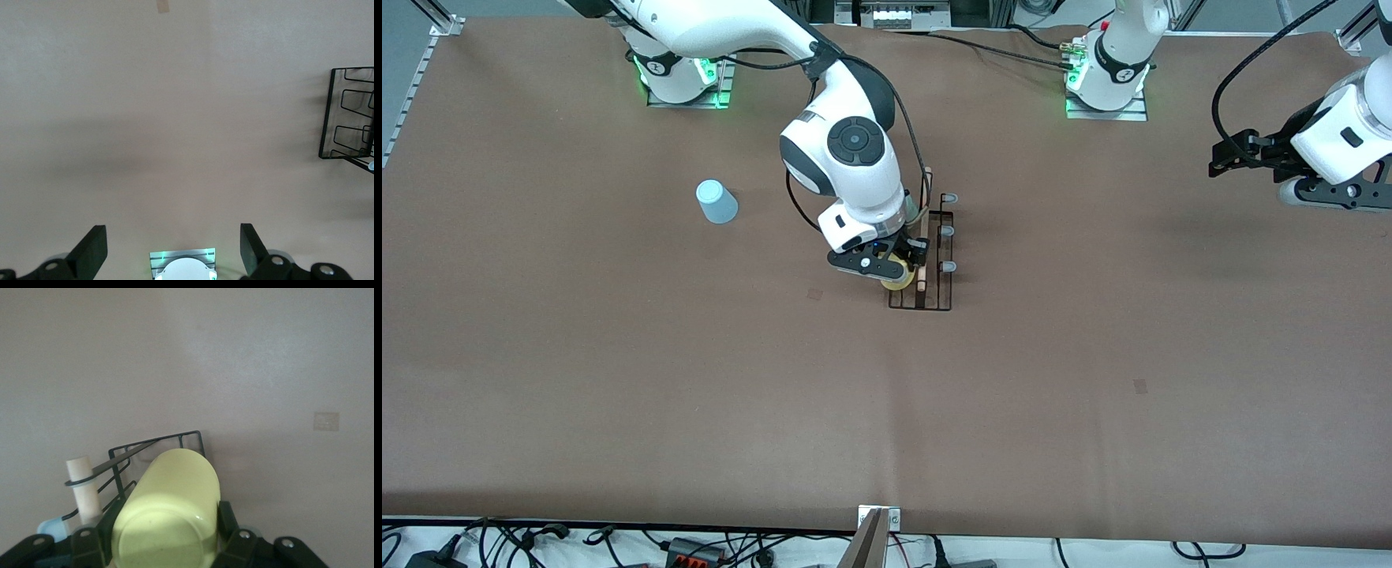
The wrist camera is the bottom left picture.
Seen from the camera, which is farther off, the yellow cup at x=166, y=512 or the surface at x=230, y=348?

I think the surface at x=230, y=348.

What's the camera depth reading for the surface at x=66, y=550 in meters? Round it.

About 0.11 meters from the camera.

How far is the surface at x=220, y=520 from where the picture was taken in meters? Round it.

About 0.13 meters from the camera.

What's the z-distance of the surface at x=349, y=323 from the camera in meters? Round it.

That's 0.27 meters.

